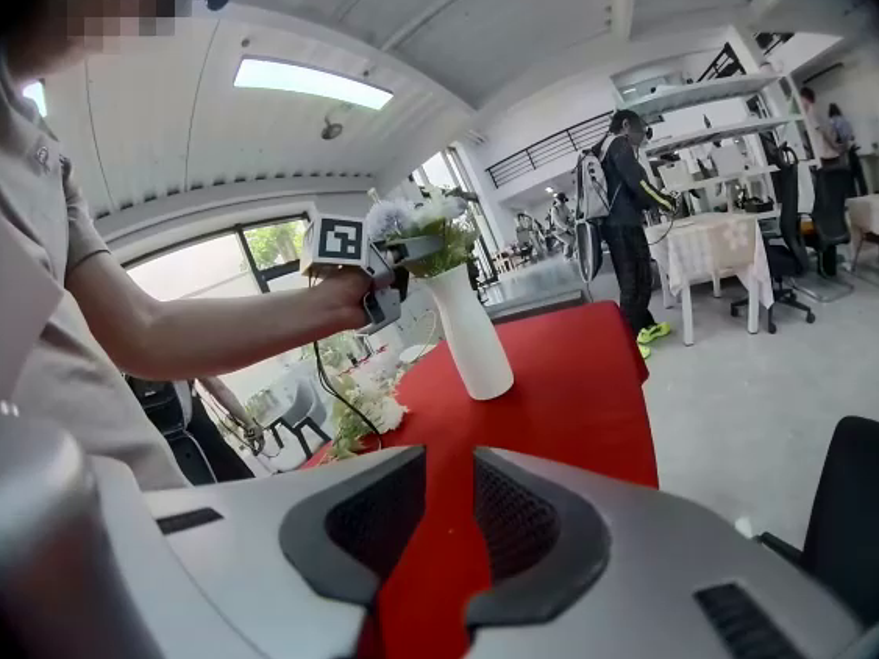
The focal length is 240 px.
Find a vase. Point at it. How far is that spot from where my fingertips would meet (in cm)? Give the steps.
Where the fingertips would meet: at (438, 446), depth ≈ 10.7 cm
Vase: at (473, 341), depth ≈ 38.8 cm
Ahead = object depth - fingertip depth = 38.8 - 10.7 = 28.1 cm
Right of the fingertips ≈ 4.0 cm
Down from the fingertips ≈ -4.3 cm
Distance = √(ahead² + right² + down²) = √(28.1² + 4.0² + (-4.3)²) = 28.7 cm
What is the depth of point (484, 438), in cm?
33.2
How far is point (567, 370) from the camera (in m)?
0.39
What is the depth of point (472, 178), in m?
6.85
